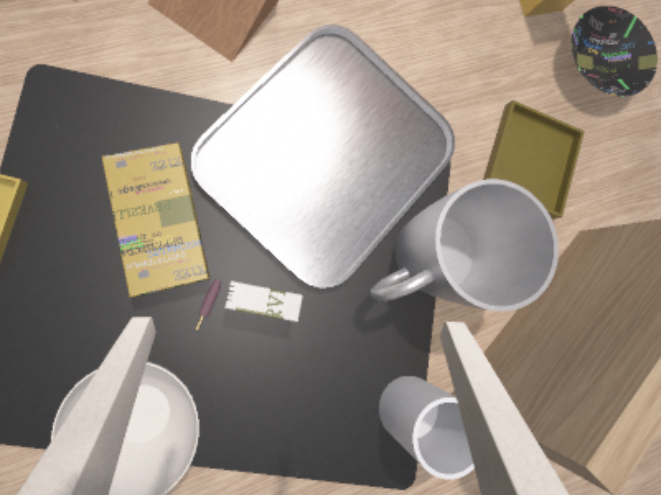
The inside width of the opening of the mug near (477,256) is 4 in.
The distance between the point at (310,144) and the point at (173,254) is 6 in.
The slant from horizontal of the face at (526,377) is 90°.
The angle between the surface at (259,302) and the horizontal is 0°.
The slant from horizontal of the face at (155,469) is 58°.
